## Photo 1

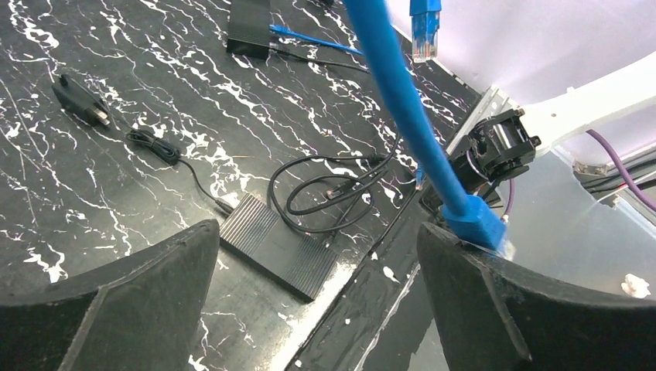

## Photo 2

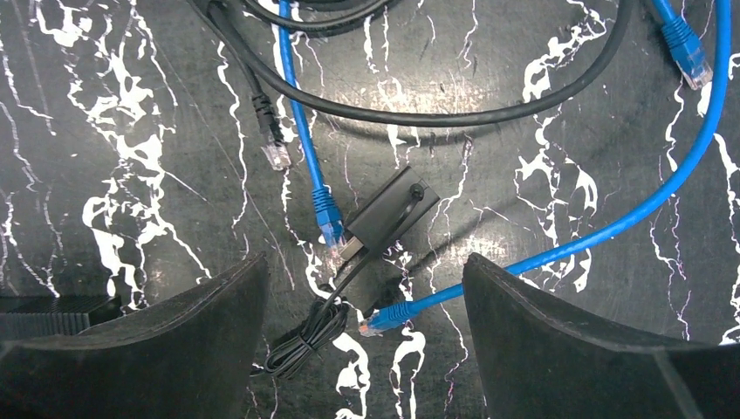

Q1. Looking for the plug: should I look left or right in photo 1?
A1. Left

